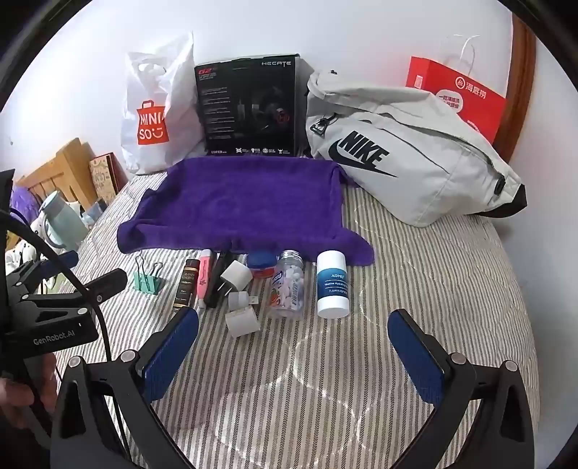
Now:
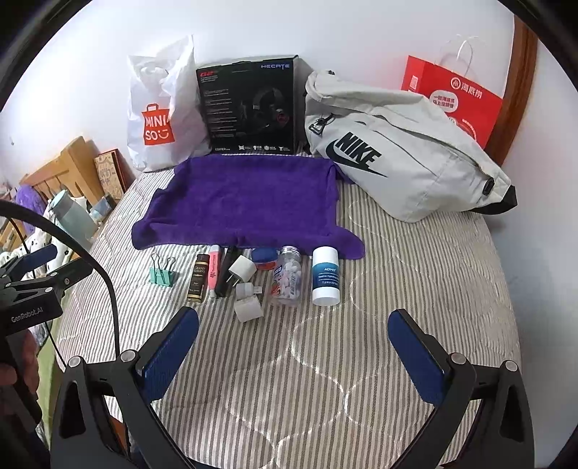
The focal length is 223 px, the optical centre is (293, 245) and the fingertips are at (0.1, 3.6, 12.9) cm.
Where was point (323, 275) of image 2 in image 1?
[331, 283]
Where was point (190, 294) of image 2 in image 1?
[177, 303]
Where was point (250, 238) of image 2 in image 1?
[246, 242]
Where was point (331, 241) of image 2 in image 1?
[338, 244]
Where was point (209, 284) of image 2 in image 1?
[198, 293]
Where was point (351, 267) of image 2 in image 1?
[360, 274]
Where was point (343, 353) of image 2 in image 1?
[354, 372]
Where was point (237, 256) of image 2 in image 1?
[231, 261]
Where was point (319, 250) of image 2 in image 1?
[325, 255]
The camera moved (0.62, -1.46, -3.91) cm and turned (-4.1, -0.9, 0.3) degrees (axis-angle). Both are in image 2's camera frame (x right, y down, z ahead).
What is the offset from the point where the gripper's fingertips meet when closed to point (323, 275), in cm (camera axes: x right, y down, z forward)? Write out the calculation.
Match in image 1: (331, 283)
Lens distortion: small
With the camera's turn undone = (331, 283) rotated by (4.1, 0.9, -0.3) degrees = (334, 267)
Shift in x = 334 − 323 = 11 px
Pixels from centre = 334 − 293 = 41 px
Depth = (focal length × move right − pixels from centre × move ahead) ÷ shift = (223 × 0.62 − 41 × (-3.91)) ÷ 11 = (138.26 − (-160.31)) ÷ 11 = 298.57 ÷ 11 = 27.1 cm
Right of the camera = (x − centre x) × depth ÷ focal length = (323 − 293) × 27.1 ÷ 223 = 3.6 cm
Down from the camera = (y − centre y) × depth ÷ focal length = (275 − 245) × 27.1 ÷ 223 = 3.6 cm
Offset = (right, down, depth) − fingertips = (3.6, 3.6, 27.1) − (0.1, 3.6, 12.9) = (3.5, 0.0, 14.2) cm
Would closing now pinch that exact spot? no
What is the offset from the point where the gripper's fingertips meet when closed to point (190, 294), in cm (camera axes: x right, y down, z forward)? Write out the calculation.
Match in image 1: (177, 303)
Lens distortion: too large to triangulate
Depth ≈ 29.0 cm
Right of the camera ≈ -14.8 cm
Down from the camera ≈ 6.9 cm
Offset = (right, down, depth) − fingertips = (-14.8, 6.9, 29.0) − (0.1, 3.6, 12.9) = (-14.9, 3.3, 16.1) cm
Would closing now pinch that exact spot? no
